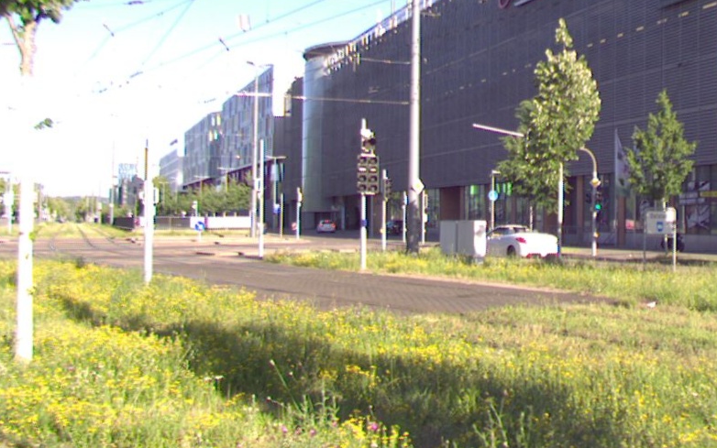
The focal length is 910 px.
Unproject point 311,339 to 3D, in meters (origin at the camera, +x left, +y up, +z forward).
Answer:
(0.52, -1.39, 11.79)

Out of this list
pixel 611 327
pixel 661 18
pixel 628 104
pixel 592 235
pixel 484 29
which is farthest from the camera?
pixel 484 29

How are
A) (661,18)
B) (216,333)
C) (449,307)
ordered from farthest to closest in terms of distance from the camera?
(661,18) > (449,307) > (216,333)

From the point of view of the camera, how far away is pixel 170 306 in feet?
47.4

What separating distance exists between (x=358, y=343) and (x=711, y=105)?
136ft

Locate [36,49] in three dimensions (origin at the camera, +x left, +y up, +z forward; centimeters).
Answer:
(275, 151, 877)

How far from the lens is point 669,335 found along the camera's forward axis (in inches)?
476

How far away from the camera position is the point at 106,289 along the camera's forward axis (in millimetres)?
18033

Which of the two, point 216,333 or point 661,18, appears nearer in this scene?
point 216,333

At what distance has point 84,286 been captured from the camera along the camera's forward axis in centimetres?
2036

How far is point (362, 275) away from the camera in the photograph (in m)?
27.2

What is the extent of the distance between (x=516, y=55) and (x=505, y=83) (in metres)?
2.66

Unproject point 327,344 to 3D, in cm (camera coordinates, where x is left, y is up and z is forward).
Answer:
(32, -144, 1167)

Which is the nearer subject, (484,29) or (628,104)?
(628,104)

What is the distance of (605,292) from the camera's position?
59.7 ft

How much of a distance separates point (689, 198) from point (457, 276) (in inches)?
1173

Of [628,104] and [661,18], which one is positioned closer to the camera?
[661,18]

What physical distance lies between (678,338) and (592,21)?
53.4 metres

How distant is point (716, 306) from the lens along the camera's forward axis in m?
15.1

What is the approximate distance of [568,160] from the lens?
25.1m

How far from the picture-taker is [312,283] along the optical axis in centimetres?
2460

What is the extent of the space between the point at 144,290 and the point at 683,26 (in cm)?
3944

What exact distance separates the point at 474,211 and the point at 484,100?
9.47 m
